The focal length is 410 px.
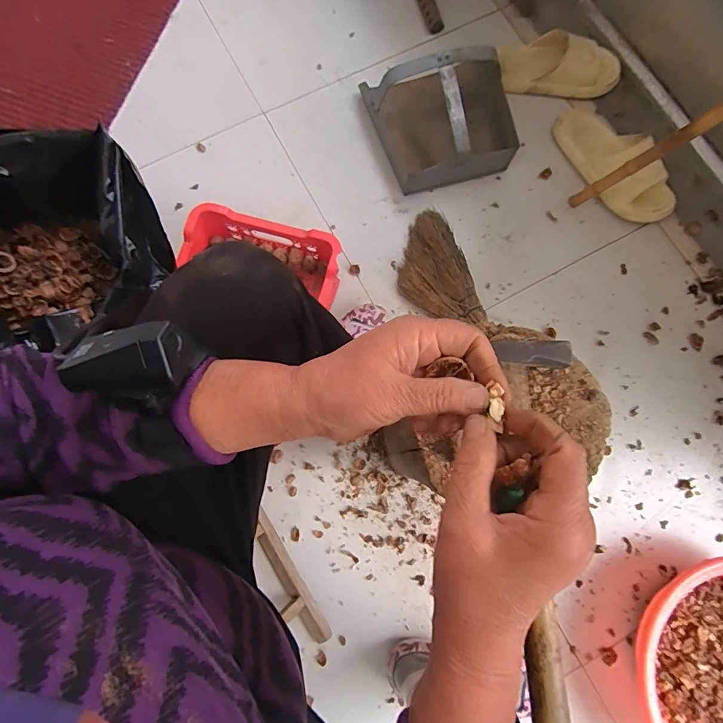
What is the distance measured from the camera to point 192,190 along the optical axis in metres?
0.83

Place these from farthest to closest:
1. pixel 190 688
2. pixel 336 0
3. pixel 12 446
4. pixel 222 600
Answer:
pixel 336 0, pixel 222 600, pixel 12 446, pixel 190 688

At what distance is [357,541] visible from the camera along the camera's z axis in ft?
2.35

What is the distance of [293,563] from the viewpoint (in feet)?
2.24

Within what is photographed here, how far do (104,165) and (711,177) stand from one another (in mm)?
1106

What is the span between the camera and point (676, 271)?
2.709ft

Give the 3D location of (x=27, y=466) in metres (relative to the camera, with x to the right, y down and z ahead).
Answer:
(-0.201, 0.063, 0.247)

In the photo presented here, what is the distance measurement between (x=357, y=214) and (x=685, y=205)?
0.68 metres

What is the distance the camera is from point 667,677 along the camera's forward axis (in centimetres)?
64.7

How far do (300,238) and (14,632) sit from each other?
2.120 ft

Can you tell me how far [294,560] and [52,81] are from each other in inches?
43.55

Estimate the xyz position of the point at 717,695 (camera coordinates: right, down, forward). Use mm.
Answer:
(556, 523, 641)

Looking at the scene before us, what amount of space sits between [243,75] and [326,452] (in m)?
0.80

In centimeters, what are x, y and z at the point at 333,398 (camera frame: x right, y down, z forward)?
(-1.6, 2.1, 23.1)

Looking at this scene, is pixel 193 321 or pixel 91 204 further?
pixel 91 204

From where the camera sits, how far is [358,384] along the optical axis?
22.9cm

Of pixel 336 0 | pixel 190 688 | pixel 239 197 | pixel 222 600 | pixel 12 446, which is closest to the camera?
pixel 190 688

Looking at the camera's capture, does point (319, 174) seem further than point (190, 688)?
Yes

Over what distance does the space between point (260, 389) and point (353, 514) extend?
54.5 centimetres

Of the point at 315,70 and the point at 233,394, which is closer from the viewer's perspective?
the point at 233,394

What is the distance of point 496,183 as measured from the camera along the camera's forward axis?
860 mm

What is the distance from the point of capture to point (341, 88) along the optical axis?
897mm

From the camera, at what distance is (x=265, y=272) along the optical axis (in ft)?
1.05
